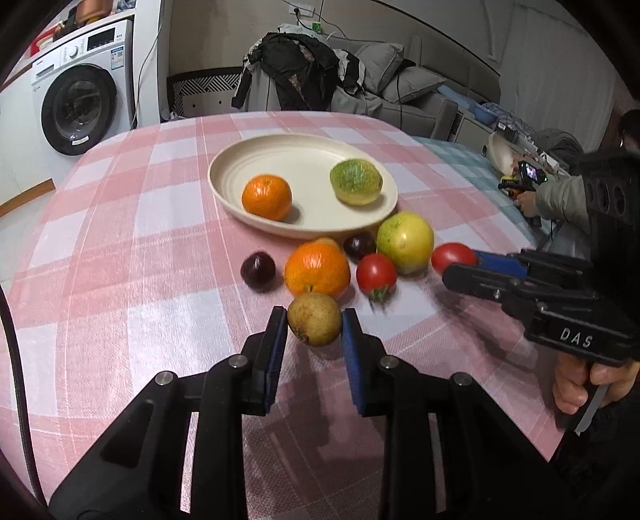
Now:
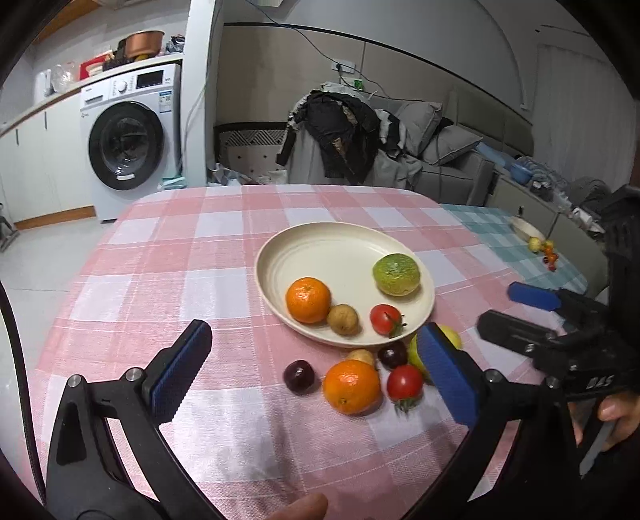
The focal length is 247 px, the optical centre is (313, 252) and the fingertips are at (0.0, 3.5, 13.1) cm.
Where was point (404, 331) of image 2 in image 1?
[369, 222]
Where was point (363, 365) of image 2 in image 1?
[328, 247]
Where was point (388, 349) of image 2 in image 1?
[354, 239]
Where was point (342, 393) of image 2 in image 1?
[306, 276]
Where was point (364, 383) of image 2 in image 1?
[330, 263]
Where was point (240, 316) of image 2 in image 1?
[194, 223]
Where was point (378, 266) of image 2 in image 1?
[337, 165]
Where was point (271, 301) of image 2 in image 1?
[227, 201]
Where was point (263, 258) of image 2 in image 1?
[217, 165]
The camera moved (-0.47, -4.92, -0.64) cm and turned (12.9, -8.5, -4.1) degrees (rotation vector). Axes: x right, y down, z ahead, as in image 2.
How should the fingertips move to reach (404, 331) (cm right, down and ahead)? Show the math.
Same point in image 1: (369, 222)
Lens distortion: too large to triangulate
Depth ~ 22.9 cm
Right of the camera ~ 9.2 cm
Down from the camera ~ 8.1 cm
From the fingertips = (right, down, depth) - fingertips = (9.2, 8.1, 22.9) - (0.0, 3.5, 13.1) = (9.2, 4.6, 9.8) cm
Between the fingers? no
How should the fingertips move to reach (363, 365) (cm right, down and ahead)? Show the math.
Same point in image 1: (328, 247)
Lens distortion: too large to triangulate
Depth ~ 18.2 cm
Right of the camera ~ 4.0 cm
Down from the camera ~ 9.2 cm
From the fingertips = (right, down, depth) - fingertips = (4.0, 9.2, 18.2) - (0.0, 3.5, 13.1) = (4.0, 5.7, 5.1) cm
Between the fingers? no
